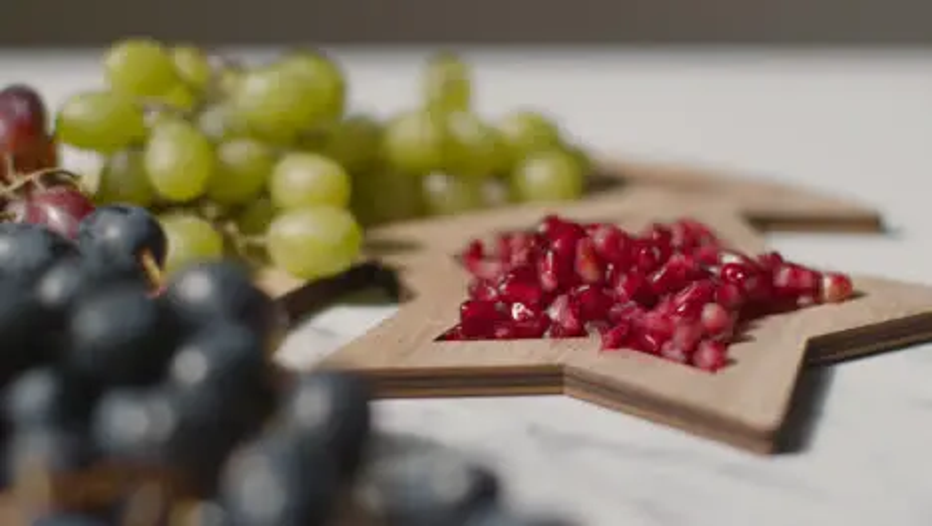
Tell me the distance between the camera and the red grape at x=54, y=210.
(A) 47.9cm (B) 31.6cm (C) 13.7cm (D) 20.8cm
(A) 47.9cm
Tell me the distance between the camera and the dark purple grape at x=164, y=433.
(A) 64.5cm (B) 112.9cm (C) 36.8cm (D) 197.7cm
(C) 36.8cm
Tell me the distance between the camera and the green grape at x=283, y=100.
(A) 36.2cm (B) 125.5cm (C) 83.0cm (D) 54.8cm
(D) 54.8cm
